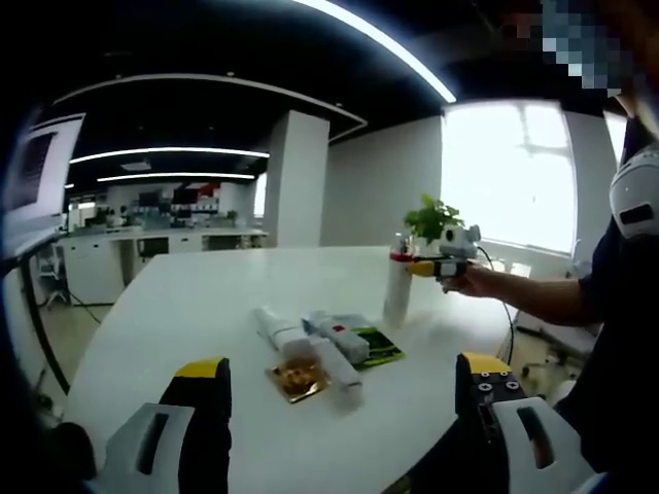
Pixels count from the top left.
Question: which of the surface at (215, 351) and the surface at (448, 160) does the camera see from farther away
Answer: The surface at (448, 160)

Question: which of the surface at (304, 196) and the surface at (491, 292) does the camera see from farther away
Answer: The surface at (304, 196)

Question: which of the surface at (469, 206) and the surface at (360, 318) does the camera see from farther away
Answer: The surface at (469, 206)

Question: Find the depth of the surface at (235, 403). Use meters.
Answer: 0.167 meters

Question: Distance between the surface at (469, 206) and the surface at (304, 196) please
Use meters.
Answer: 2.348 meters

